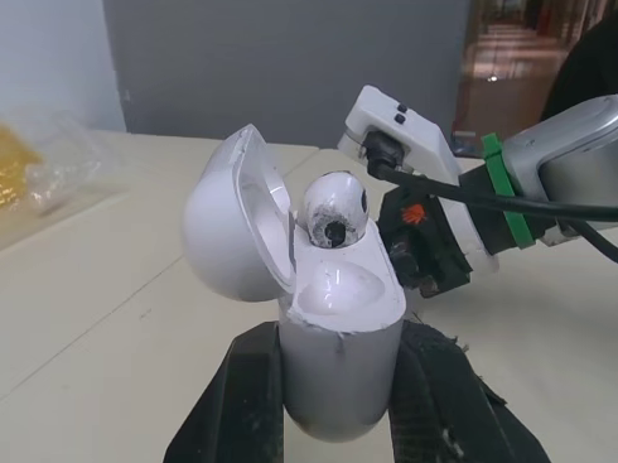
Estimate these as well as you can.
Prompt: the earbud how wide
Measure in mm.
Response: 12 millimetres

Prompt: What's the spatial distance between the earbud near x=336, y=201 and the lid near x=237, y=217, in mm?
Response: 21 millimetres

Prompt: Tell me the distance from the viewpoint to the lid. Measure in mm.
Response: 73 millimetres

